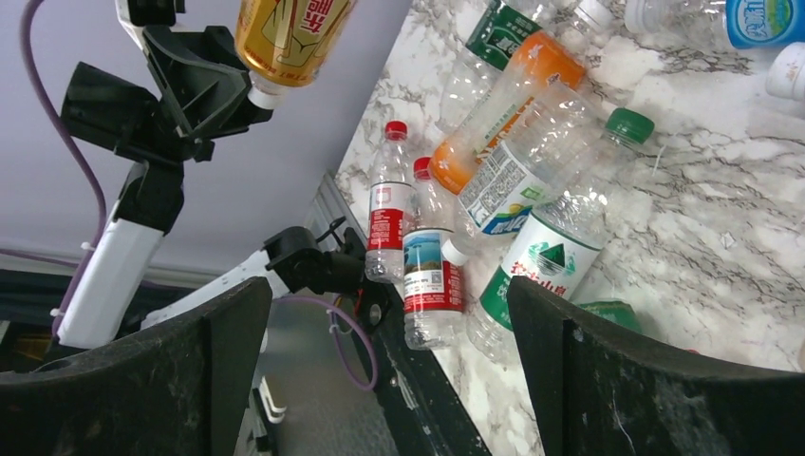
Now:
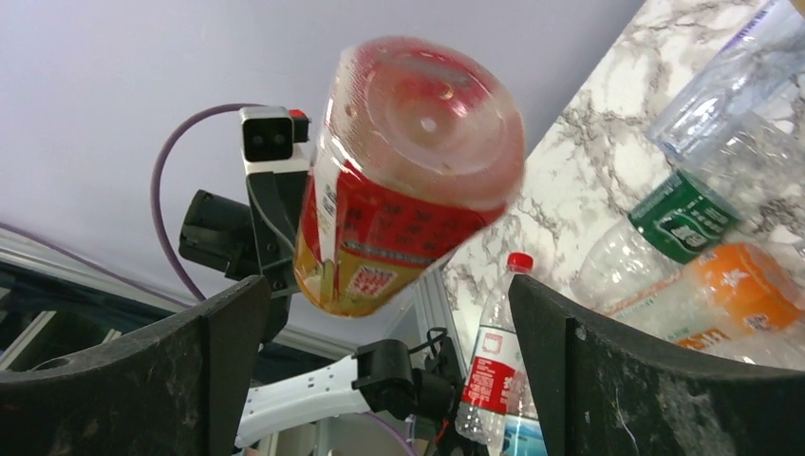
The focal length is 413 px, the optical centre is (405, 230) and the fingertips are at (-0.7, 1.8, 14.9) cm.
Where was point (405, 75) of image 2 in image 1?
out of view
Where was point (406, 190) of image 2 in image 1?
out of view
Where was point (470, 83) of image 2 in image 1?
out of view
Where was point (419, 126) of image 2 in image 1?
out of view
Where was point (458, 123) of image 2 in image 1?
out of view
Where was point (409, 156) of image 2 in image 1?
out of view
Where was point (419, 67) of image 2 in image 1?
out of view
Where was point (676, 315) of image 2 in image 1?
[505, 98]
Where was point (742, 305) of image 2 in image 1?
[543, 70]
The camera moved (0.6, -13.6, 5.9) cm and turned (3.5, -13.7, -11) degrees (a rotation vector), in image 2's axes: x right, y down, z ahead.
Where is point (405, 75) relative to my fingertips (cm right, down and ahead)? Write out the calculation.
Match in image 1: out of view, so can't triangulate
Depth ≈ 15.2 cm
Right of the camera = (x - centre x) · depth / focal length = (405 - 405) · 15.2 / 413 = 0.0 cm
Down from the camera = (y - centre y) · depth / focal length = (75 - 230) · 15.2 / 413 = -5.7 cm
From the fingertips = (right, down, depth) - fingertips = (0.0, -5.7, 15.2) - (-0.7, 1.8, 14.9) = (0.7, -7.5, 0.3) cm
Between the fingers? no
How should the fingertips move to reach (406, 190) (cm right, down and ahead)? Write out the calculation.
Match in image 1: out of view, so can't triangulate
Depth ≈ 14.1 cm
Right of the camera = (x - centre x) · depth / focal length = (406 - 405) · 14.1 / 413 = 0.0 cm
Down from the camera = (y - centre y) · depth / focal length = (190 - 230) · 14.1 / 413 = -1.4 cm
From the fingertips = (right, down, depth) - fingertips = (0.0, -1.4, 14.1) - (-0.7, 1.8, 14.9) = (0.7, -3.2, -0.8) cm
Between the fingers? no
